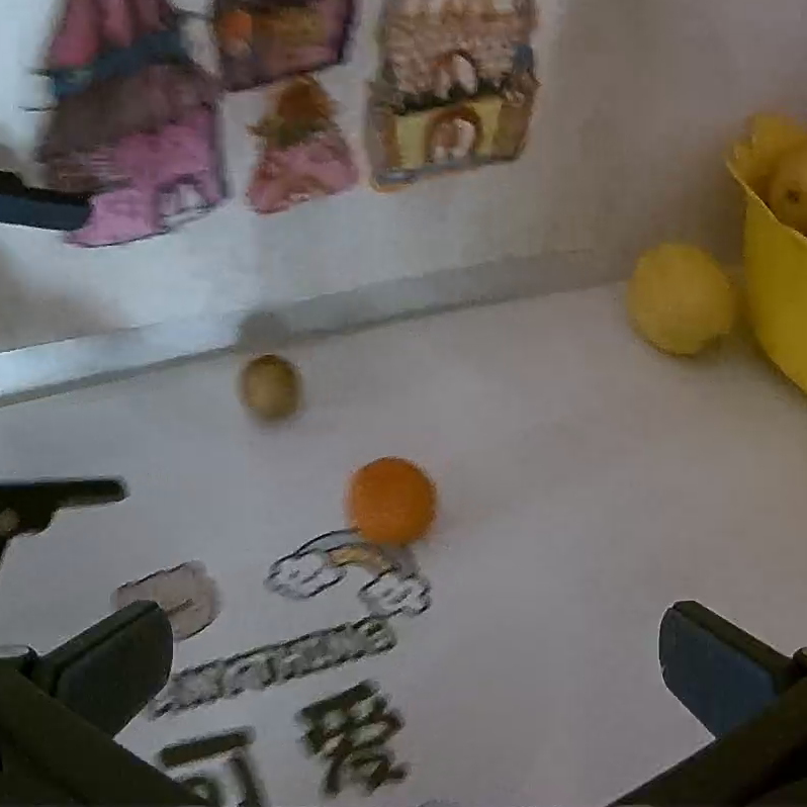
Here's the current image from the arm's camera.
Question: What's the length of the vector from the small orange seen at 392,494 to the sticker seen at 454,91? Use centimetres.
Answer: 18 centimetres.

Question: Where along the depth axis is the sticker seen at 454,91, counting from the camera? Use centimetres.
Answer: 31 centimetres.

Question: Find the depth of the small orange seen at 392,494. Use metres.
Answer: 0.28 metres.

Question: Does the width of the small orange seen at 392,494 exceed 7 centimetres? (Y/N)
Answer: N.

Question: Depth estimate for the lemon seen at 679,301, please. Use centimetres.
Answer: 35 centimetres.

